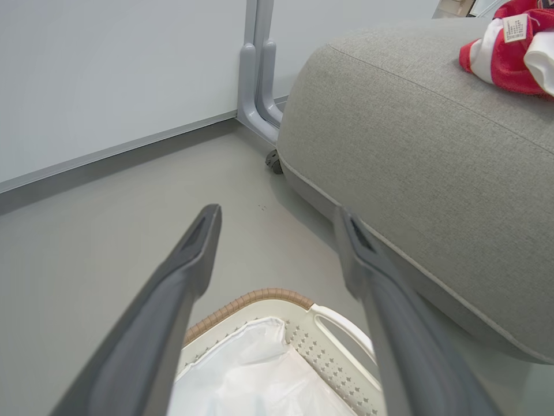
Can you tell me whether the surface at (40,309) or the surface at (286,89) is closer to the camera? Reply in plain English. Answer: The surface at (40,309) is the nearer one.
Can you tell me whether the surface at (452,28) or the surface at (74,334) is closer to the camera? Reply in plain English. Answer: The surface at (74,334) is the nearer one.
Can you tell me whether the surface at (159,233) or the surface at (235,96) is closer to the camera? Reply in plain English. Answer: The surface at (159,233) is the nearer one.
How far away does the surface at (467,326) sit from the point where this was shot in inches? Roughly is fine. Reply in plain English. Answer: About 17 inches.
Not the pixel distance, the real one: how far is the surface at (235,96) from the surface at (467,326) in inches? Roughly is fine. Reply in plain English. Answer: Best guess: 26 inches.
